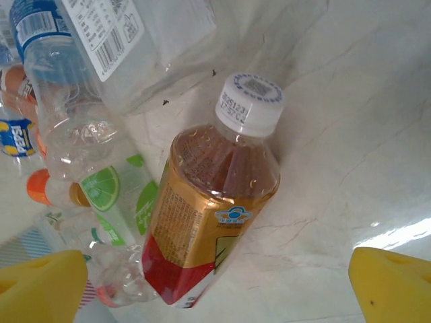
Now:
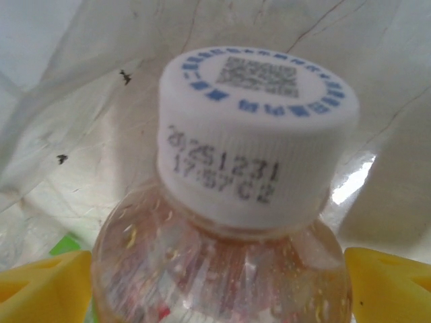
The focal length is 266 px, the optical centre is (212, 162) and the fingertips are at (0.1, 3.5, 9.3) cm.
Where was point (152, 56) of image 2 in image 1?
[230, 67]
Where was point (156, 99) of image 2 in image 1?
[222, 86]
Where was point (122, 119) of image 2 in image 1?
[202, 92]
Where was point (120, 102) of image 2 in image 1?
[205, 83]
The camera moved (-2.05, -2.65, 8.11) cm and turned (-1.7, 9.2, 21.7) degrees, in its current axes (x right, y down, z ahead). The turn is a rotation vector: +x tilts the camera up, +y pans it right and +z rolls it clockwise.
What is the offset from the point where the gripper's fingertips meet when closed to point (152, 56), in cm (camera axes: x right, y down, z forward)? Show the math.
Match in image 1: (230, 67)
Lens distortion: small
Corrected for the turn = (230, 67) rotated by (1.7, -9.2, -21.7) degrees = (149, 65)
Shift in y = 65 - 56 = 9 px, too small to triangulate
Estimated depth ≈ 7.9 cm
Right of the camera = (x - centre x) · depth / focal length = (152 - 212) · 7.9 / 266 = -1.8 cm
Down from the camera = (y - centre y) · depth / focal length = (56 - 162) · 7.9 / 266 = -3.1 cm
From the fingertips = (right, down, depth) - fingertips = (-1.8, -3.1, 7.9) - (0.1, 3.5, 9.3) = (-1.9, -6.6, -1.4) cm
Between the fingers? no
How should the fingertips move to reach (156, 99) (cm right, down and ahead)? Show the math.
Match in image 1: (222, 86)
Lens distortion: small, but the shift is too small to rely on once the turn is undone
Estimated depth ≈ 8.8 cm
Right of the camera = (x - centre x) · depth / focal length = (156 - 212) · 8.8 / 266 = -1.9 cm
Down from the camera = (y - centre y) · depth / focal length = (99 - 162) · 8.8 / 266 = -2.1 cm
From the fingertips = (right, down, depth) - fingertips = (-1.9, -2.1, 8.8) - (0.1, 3.5, 9.3) = (-2.0, -5.6, -0.5) cm
Between the fingers? no
